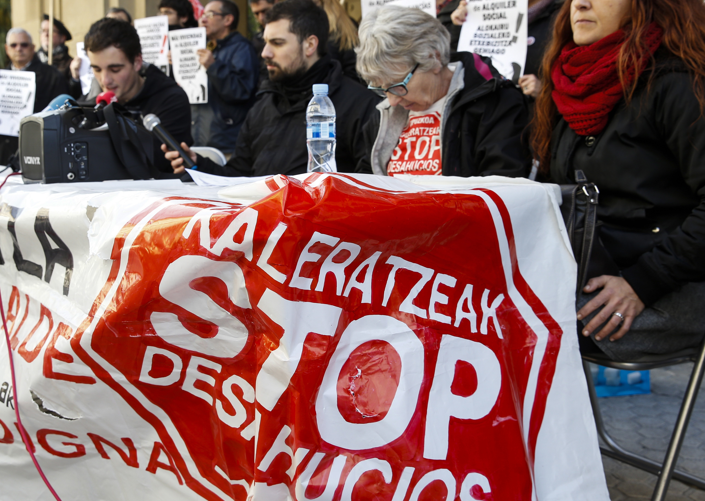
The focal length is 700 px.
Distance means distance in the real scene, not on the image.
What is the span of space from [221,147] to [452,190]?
13.9 feet

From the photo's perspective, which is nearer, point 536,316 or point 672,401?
point 536,316

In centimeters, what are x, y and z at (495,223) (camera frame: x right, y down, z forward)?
(28, -5, 138)

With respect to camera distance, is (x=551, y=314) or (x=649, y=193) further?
(x=649, y=193)

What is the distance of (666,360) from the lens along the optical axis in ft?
6.28

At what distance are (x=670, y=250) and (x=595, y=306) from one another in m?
0.24

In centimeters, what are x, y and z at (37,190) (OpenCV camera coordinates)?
(-87, -17, 192)

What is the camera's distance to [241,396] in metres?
1.24

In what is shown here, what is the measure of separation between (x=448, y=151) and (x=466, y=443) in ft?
5.22

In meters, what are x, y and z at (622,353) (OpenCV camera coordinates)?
(0.71, 0.27, 1.88)

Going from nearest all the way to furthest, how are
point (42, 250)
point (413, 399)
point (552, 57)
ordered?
point (413, 399) < point (42, 250) < point (552, 57)

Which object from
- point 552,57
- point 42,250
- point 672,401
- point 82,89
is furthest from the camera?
point 82,89

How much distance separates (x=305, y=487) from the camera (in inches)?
44.7

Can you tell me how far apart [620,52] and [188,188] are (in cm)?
124

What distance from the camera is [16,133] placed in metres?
5.64

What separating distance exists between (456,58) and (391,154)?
469 millimetres

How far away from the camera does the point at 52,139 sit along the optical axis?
2.29 meters

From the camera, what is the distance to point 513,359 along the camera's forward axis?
140 cm

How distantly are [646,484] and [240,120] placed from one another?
3.89 meters

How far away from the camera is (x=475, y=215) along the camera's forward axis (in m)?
1.34

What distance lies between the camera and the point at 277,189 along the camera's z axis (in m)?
1.23

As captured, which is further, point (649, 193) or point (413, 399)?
point (649, 193)

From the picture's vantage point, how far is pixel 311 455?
1.14m
